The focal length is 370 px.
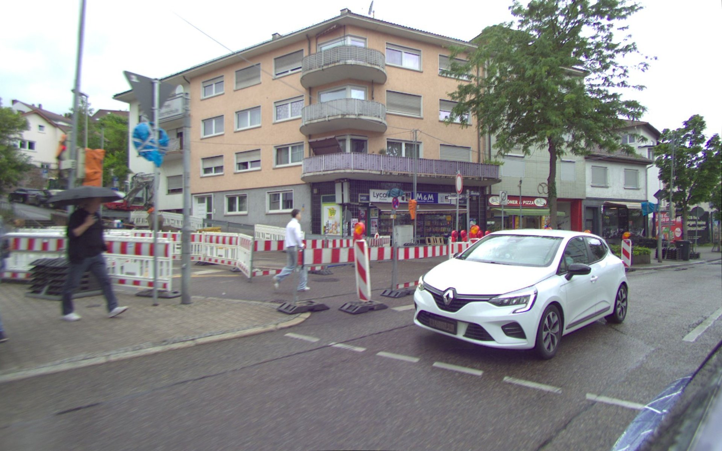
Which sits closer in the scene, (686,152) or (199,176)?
(686,152)

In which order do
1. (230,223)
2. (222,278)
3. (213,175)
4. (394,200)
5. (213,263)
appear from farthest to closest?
(213,175) > (230,223) > (394,200) > (213,263) > (222,278)

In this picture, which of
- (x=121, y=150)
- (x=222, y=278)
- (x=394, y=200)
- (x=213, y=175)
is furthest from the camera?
(x=121, y=150)

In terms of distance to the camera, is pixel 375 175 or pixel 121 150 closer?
pixel 375 175

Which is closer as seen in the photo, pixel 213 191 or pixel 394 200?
pixel 394 200

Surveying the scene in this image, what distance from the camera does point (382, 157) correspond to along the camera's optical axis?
20.0 metres

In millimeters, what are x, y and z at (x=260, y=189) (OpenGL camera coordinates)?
(-6262, 1971, -24333)

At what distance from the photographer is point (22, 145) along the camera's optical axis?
54.9m

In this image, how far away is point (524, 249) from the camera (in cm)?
595

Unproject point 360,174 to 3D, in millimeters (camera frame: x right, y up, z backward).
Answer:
(212, 2424, -20039)

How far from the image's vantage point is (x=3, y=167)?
24.6 meters

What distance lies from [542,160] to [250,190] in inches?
798

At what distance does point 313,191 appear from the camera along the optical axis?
22.1 metres

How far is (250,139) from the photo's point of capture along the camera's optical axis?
24.7m

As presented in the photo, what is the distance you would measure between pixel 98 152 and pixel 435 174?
16.8 metres

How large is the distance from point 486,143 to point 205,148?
772 inches

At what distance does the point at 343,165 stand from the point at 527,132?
28.8 ft

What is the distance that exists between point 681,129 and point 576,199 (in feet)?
26.1

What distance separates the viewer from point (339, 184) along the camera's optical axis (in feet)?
67.9

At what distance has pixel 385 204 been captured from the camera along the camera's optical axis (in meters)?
20.9

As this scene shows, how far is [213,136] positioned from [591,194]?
2830 centimetres

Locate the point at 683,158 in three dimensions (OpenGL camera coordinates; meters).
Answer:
(19.37, 3.59, -22.12)

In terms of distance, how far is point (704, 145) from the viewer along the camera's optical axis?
2022cm
